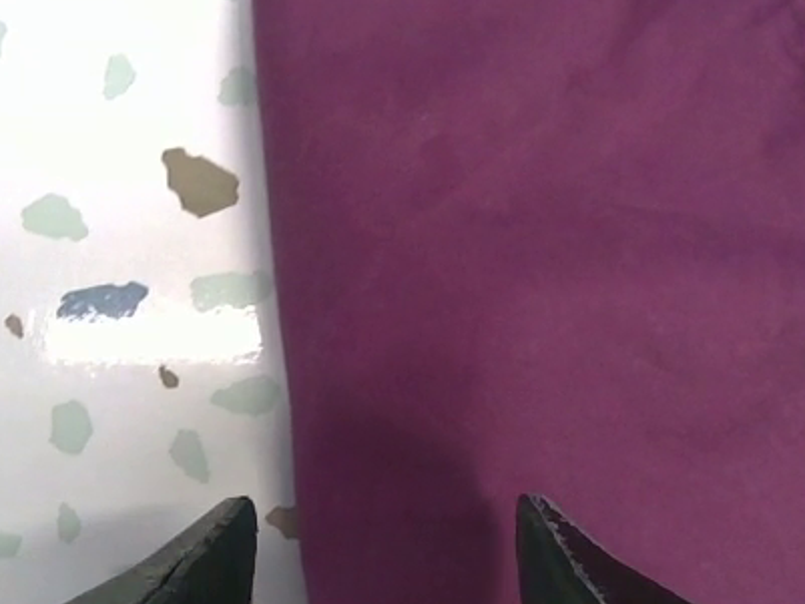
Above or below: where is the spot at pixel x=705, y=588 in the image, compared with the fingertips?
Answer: below
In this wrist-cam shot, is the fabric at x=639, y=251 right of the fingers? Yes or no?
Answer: yes
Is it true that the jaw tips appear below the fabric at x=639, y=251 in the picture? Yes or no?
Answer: yes
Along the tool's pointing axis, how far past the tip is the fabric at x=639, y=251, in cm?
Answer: 8.7 cm
